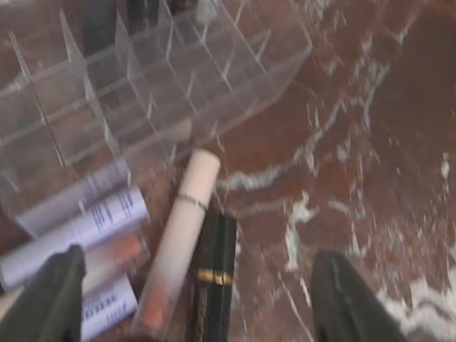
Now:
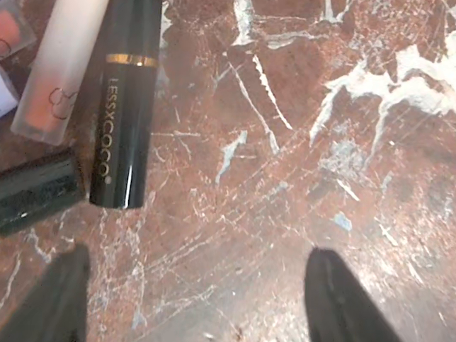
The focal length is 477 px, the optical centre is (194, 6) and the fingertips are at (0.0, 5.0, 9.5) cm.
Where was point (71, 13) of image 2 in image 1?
[175, 239]
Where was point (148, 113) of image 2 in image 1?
[226, 321]
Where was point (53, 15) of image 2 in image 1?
[163, 239]
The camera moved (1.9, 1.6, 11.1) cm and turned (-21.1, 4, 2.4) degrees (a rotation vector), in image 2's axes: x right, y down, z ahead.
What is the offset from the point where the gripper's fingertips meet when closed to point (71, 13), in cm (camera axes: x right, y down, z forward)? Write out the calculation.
Match in image 1: (175, 239)
Lens distortion: small
With the camera's turn undone = (175, 239) rotated by (21.1, -4, -2.4) degrees = (150, 49)
Parallax in x = 150 - 71 = 79 px
Pixels from centre = 150 - 194 = -44 px
Depth = (focal length * move right - pixels from centre * move ahead) / parallax = (477 * 1.9 - (-44) * 11.1) / 79 = (906.3 - (-488.4)) / 79 = 1394.7 / 79 = 17.7 cm
Right of the camera = (x - centre x) * depth / focal length = (71 - 194) * 17.7 / 477 = -4.6 cm
Down from the camera = (y - centre y) * depth / focal length = (13 - 6) * 17.7 / 477 = 0.3 cm
Offset = (right, down, depth) - fingertips = (-4.6, 0.3, 17.7) - (0.0, 5.0, 9.5) = (-4.6, -4.7, 8.2) cm
Would the fingertips close on that exact spot? no
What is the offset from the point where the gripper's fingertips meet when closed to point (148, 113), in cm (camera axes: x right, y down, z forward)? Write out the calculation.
Match in image 1: (226, 321)
Lens distortion: small
With the camera's turn undone = (226, 321) rotated by (21.1, -4, -2.4) degrees = (198, 109)
Parallax in x = 198 - 148 = 50 px
Pixels from centre = 198 - 194 = 4 px
Depth = (focal length * move right - pixels from centre * move ahead) / parallax = (477 * 1.9 - 4 * 11.1) / 50 = (906.3 - 44.4) / 50 = 861.9 / 50 = 17.2 cm
Right of the camera ~ -1.7 cm
Down from the camera ~ 3.6 cm
Offset = (right, down, depth) - fingertips = (-1.7, 3.6, 17.2) - (0.0, 5.0, 9.5) = (-1.7, -1.4, 7.7) cm
Would the fingertips close on that exact spot? no
